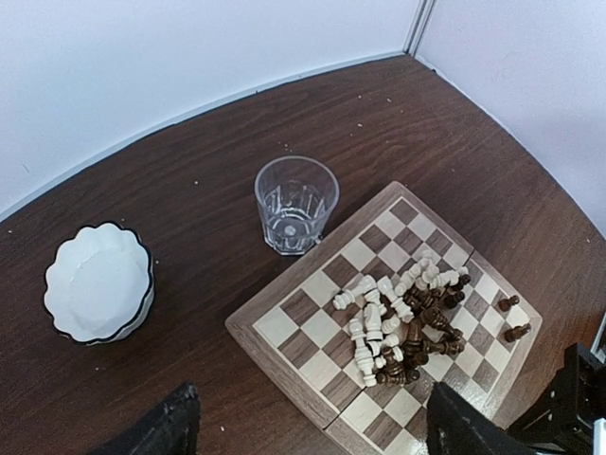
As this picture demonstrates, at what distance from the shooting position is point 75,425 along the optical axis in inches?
9.35

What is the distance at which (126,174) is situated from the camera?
1.321 feet

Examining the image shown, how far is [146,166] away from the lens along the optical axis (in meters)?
0.413

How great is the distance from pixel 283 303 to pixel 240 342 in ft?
0.193

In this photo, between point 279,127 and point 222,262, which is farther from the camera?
point 279,127

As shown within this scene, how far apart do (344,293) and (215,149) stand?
11.15 inches

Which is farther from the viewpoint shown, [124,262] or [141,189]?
[141,189]

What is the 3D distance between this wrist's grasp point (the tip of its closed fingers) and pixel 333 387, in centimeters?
21.0

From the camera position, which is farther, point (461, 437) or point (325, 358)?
point (325, 358)

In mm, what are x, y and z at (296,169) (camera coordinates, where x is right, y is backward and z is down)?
(-16, -341, -73)

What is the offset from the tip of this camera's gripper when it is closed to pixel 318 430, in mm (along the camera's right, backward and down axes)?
(6, -187, 141)

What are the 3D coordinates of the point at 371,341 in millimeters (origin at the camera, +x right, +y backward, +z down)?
(59, -296, 102)

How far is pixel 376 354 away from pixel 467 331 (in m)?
0.122

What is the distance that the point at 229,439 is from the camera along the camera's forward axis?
0.869 feet

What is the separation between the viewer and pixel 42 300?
29.6cm

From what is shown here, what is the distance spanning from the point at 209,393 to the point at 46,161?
1.362 feet

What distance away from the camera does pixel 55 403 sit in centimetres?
24.3

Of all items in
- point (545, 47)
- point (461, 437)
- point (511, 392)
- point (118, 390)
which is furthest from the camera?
point (545, 47)

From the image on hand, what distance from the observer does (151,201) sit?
386 mm

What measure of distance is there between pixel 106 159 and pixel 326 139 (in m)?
0.345

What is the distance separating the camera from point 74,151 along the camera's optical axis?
1.280 feet

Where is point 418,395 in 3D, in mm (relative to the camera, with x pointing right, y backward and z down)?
(109, -285, 161)

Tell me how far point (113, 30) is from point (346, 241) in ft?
1.350

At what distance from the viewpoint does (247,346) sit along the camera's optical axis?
293 mm

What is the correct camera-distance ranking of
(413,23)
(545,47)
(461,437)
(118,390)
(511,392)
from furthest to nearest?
(413,23), (545,47), (511,392), (118,390), (461,437)

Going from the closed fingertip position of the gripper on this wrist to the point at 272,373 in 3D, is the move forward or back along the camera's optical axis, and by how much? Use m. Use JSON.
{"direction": "forward", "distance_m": 0.189}

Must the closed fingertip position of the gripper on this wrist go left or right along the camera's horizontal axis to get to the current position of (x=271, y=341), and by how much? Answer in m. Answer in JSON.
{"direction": "left", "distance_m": 0.040}
